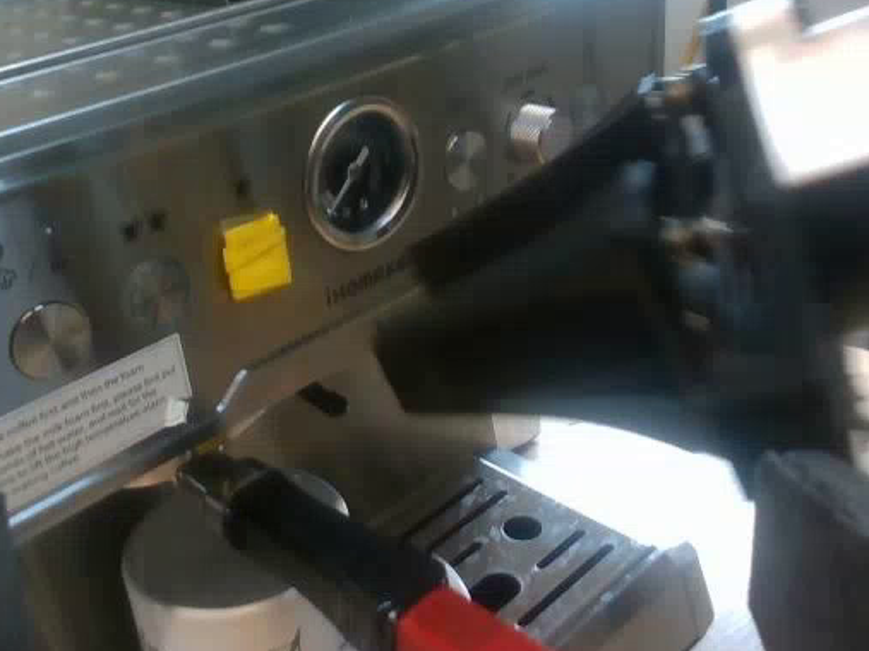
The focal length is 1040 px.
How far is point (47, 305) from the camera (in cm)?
24.2
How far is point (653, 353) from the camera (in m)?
0.199
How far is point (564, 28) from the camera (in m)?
0.348
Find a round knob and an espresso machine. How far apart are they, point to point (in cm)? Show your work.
Round knob: at (52, 334), depth ~ 24.5 cm
Espresso machine: at (36, 156), depth ~ 23.2 cm
Gap in the image plane ~ 4.0 cm
Depth gap = 24.5 - 23.2 = 1.3 cm
Total distance = sqrt(gap in the image plane**2 + depth gap**2) = sqrt(4.0**2 + 1.3**2) = 4.2 cm
